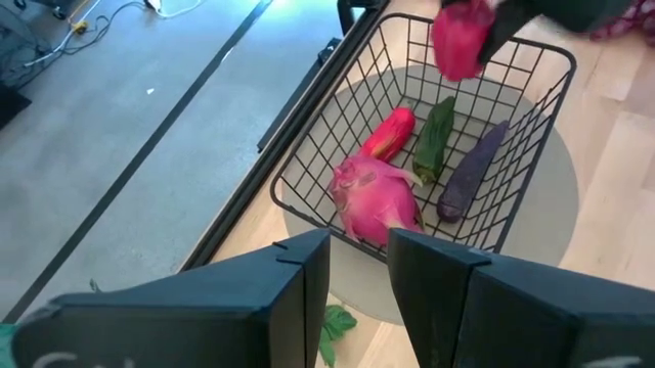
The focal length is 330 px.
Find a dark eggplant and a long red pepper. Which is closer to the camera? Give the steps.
Dark eggplant: pixel (471, 171), depth ≈ 40.2 cm
Long red pepper: pixel (388, 133), depth ≈ 44.7 cm
Compare the depths: 40.2 < 44.7
Closer: dark eggplant
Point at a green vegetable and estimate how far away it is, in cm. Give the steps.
Location: (434, 142)
Edge pixels: (418, 135), (446, 142)
Span in pixels = √((446 - 418)² + (142 - 135)²) = 29 px
Physical span ≈ 3.7 cm
Distance from the camera = focal length × physical span / span in pixels = 330 × 3.7 / 29 = 42.1 cm
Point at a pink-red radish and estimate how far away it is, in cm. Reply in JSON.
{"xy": [377, 199], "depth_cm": 35.0}
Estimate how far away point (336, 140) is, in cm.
45.5
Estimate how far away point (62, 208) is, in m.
1.693
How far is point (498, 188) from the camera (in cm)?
40.5
